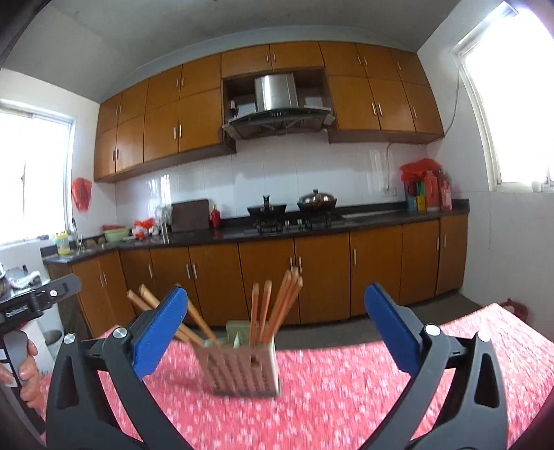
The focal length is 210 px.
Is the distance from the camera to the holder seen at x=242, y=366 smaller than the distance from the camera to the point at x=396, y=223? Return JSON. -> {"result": true}
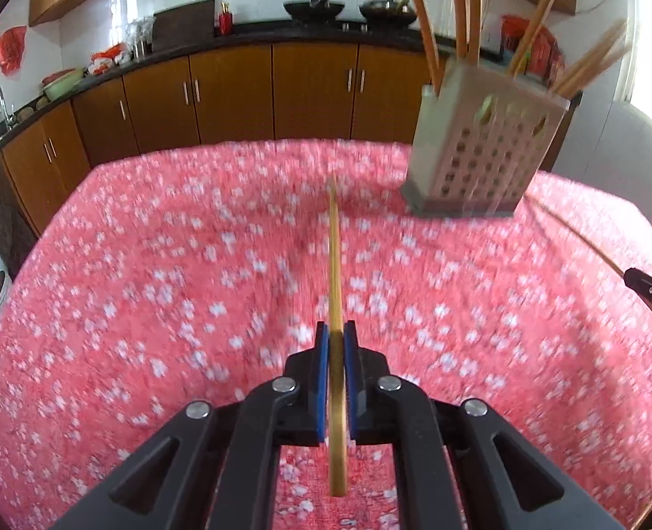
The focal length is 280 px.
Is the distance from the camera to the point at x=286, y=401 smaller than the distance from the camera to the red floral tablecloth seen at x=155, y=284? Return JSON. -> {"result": true}
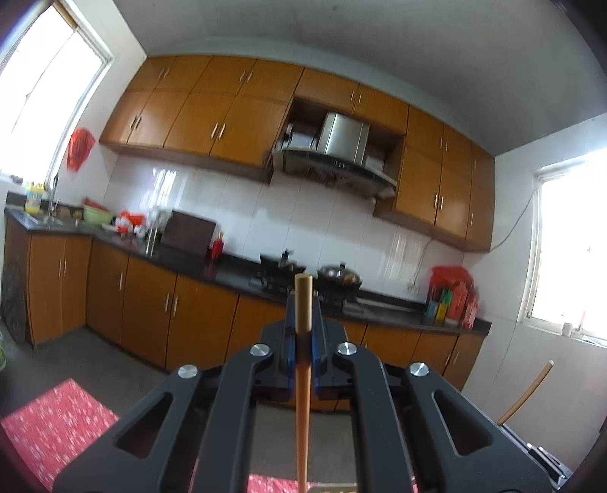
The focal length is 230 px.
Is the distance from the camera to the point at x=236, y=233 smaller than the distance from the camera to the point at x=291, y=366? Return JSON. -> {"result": false}
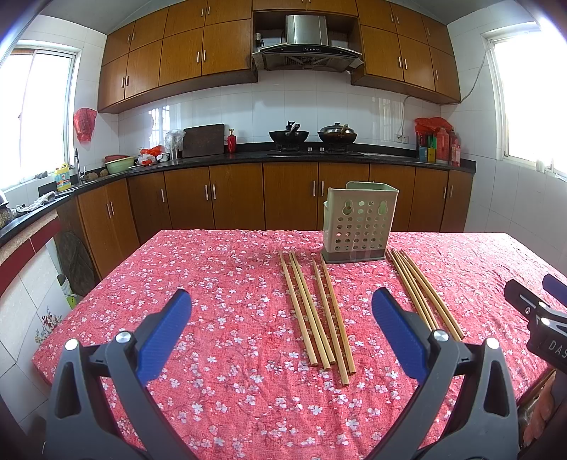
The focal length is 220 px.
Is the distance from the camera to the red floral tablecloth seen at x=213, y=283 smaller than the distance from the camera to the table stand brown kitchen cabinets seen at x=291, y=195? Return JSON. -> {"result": true}
